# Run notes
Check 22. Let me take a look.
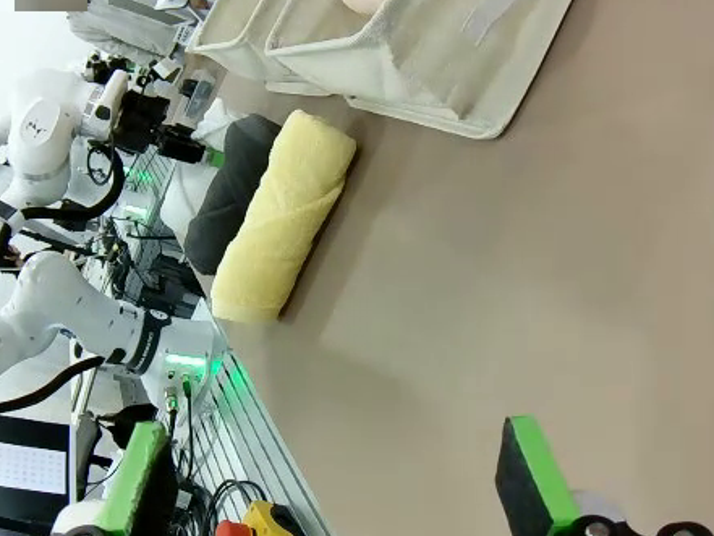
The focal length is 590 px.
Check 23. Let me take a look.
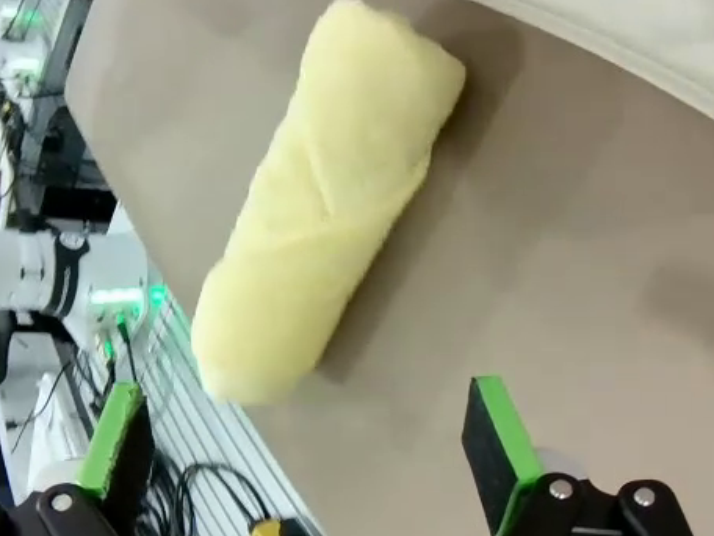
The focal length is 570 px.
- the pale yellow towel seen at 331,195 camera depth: 267 mm
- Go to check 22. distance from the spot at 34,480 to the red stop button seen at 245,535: 770 mm
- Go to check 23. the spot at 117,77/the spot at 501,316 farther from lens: the spot at 117,77
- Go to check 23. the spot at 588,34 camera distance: 224 mm
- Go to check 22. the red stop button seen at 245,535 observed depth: 673 mm
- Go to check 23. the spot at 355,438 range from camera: 325 mm
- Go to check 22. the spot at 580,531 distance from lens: 91 mm
